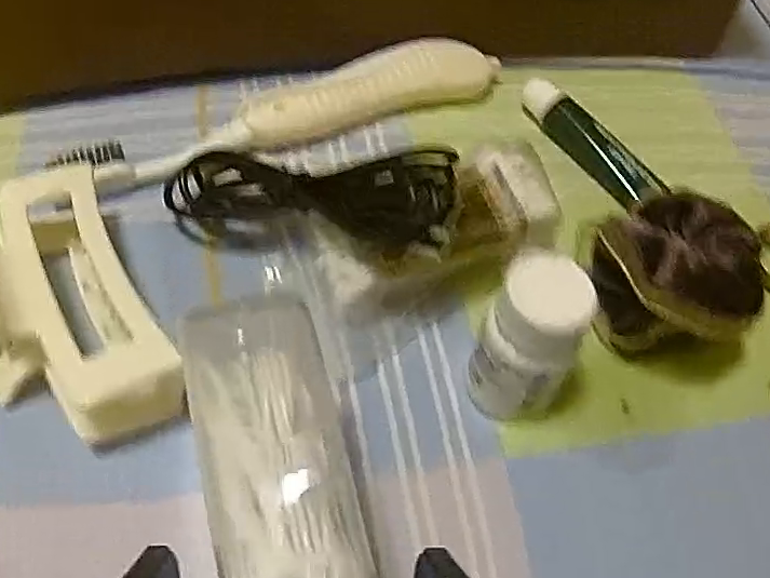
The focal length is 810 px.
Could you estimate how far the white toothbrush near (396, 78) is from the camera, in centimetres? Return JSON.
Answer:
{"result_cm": 27.3}
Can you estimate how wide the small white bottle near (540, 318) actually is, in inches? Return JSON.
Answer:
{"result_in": 1.0}
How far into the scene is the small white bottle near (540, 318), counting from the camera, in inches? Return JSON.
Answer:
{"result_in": 7.2}
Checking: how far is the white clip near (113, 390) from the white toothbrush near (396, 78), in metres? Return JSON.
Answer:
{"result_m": 0.156}
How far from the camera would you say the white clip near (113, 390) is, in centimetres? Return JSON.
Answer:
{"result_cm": 19.5}
